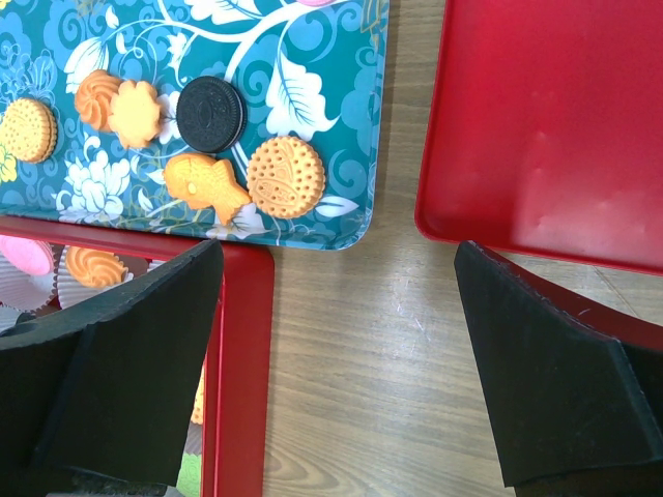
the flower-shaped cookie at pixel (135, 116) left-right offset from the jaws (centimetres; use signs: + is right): -13
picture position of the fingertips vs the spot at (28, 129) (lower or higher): lower
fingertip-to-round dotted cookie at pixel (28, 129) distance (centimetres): 29
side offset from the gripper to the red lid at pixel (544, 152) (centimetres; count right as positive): +11
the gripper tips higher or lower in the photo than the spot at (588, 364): higher
